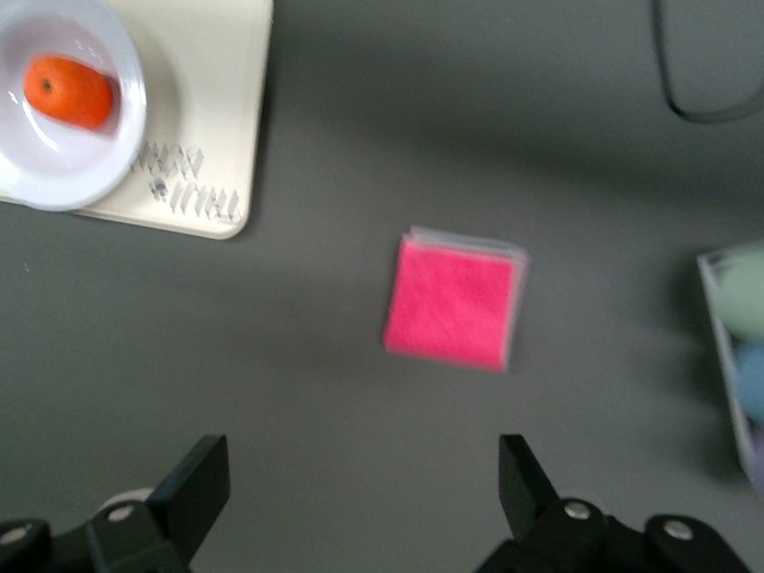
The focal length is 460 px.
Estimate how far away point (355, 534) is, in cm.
52.3
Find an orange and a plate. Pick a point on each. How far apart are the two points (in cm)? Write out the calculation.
Orange: at (69, 92), depth ≈ 44.0 cm
Plate: at (60, 166), depth ≈ 51.0 cm
Difference across the image ≈ 7.9 cm
Depth difference = 51.0 - 44.0 = 7.0 cm
Straight-line distance = sqrt(difference across the image^2 + depth difference^2) = sqrt(7.9^2 + 7.0^2) = 10.6 cm
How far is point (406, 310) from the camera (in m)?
0.46
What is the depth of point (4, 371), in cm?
56.3
